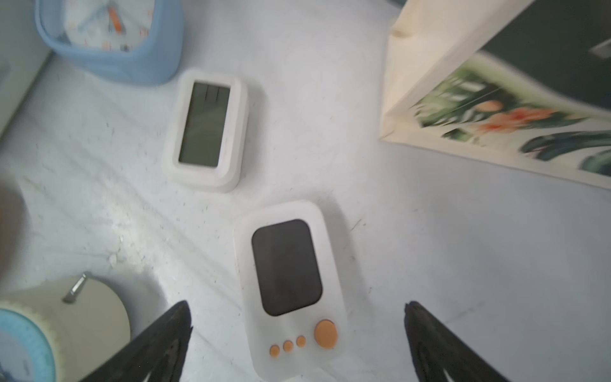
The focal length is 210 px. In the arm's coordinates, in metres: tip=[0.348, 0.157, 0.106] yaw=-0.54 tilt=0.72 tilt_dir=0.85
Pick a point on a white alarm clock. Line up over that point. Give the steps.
White alarm clock: at (291, 281)
Spot straight below the gripper: (286, 290)
Error right in the image ≈ 0.003 m
Error up in the image ≈ 0.005 m
Image right, in the arm's axes = (cos(yaw), sin(yaw)) = (cos(-0.54), sin(-0.54)) = (0.858, -0.514)
Image up, in the arm's axes = (-sin(yaw), cos(yaw)) = (0.514, 0.858)
Move = error right · image right + error up · image up = 0.003 · (0.858, -0.514) + 0.005 · (0.514, 0.858) = (0.005, 0.003) m
Target = tip + move = (0.348, 0.157) + (0.005, 0.003) = (0.353, 0.160) m
Distance to move = √(0.005² + 0.003²) = 0.006 m
Lined up already (within 0.02 m)? 0.006 < 0.02, so yes
